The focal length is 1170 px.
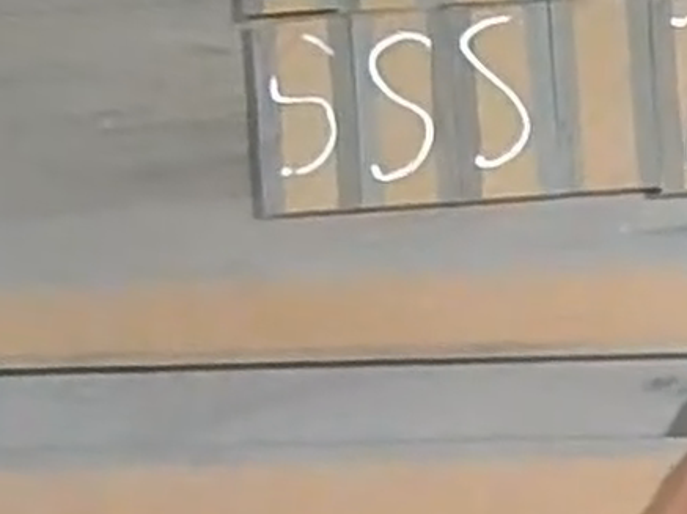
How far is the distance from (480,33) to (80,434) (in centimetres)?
23.2

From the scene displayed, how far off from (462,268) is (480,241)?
0.013 metres

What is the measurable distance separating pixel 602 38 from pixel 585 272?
94mm

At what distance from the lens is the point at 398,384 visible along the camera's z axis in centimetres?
48.5

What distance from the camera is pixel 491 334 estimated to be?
0.468 metres

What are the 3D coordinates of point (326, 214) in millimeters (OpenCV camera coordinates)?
(-7, -17, 477)

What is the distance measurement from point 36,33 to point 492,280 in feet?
0.719

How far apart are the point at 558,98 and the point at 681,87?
49 millimetres

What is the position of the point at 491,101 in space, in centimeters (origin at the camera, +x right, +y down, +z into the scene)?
(5.9, -6.3, 46.7)

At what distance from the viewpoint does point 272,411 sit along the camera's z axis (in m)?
0.489

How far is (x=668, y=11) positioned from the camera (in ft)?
1.517

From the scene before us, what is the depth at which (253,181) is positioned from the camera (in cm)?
48.6

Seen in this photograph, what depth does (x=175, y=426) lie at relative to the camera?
1.608 feet

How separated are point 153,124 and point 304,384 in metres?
0.124

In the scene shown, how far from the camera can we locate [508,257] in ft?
1.532

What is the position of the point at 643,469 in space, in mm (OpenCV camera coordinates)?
(118, 84, 452)

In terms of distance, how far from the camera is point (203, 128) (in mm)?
495

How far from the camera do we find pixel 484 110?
1.535 feet
